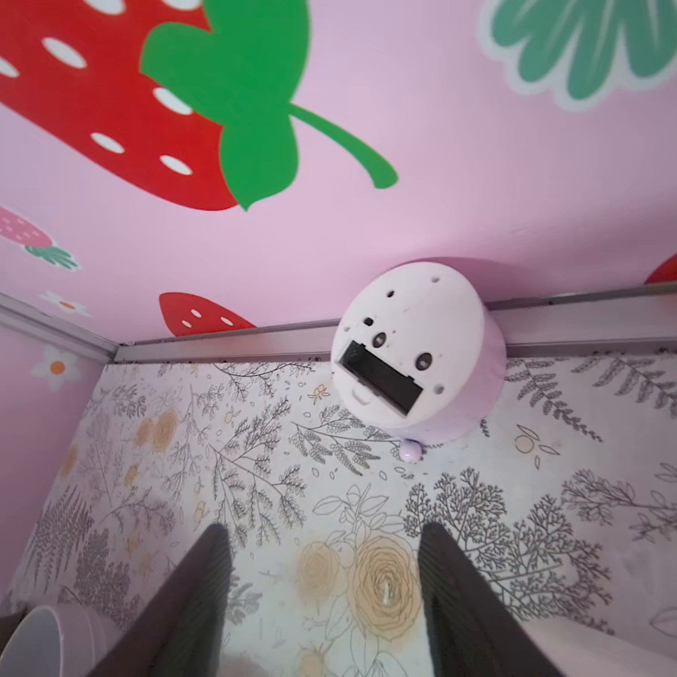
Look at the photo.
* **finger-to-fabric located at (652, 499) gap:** 12.3 cm
